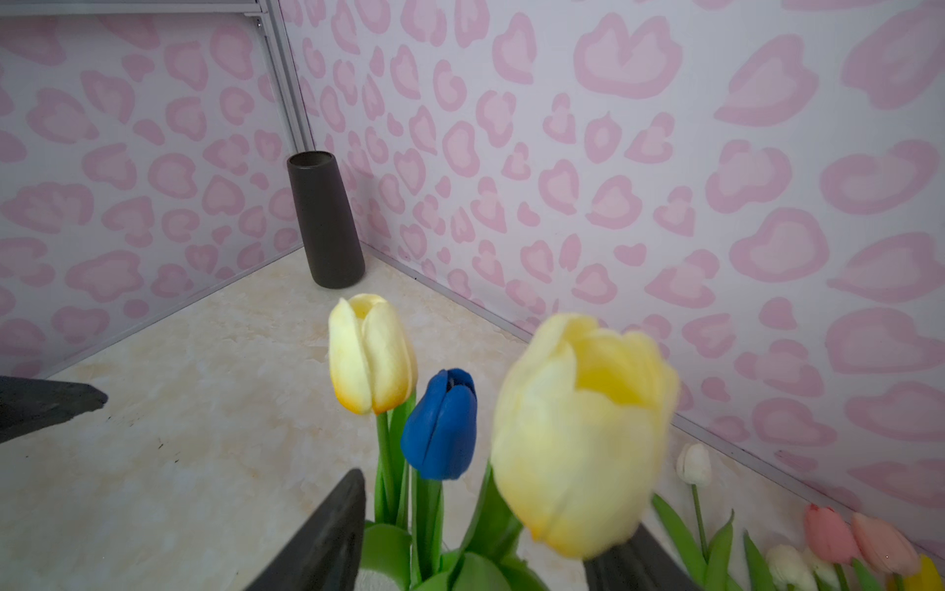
Operator: Dragging both straight at the camera, does the cream-yellow tulip @ (372,360) reach it before the thin green stem @ (694,485)?
(A) no (B) yes
Robot: B
Operator: With scissors working up from the picture's bottom, which of the thin green stem @ (694,485) or the cream-yellow tulip @ (372,360) do they reach first?
(A) the cream-yellow tulip (B) the thin green stem
Robot: B
Operator: Does nudging the thin green stem @ (694,485) on its left side, as the camera sees it, move it farther or closer, relative to the cream-yellow tulip @ (372,360)?
(A) farther (B) closer
Robot: A
Operator: If the robot visits the cream-yellow tulip @ (372,360) first and then the thin green stem @ (694,485), which way does it travel between them, right or left?
(A) right (B) left
Robot: A
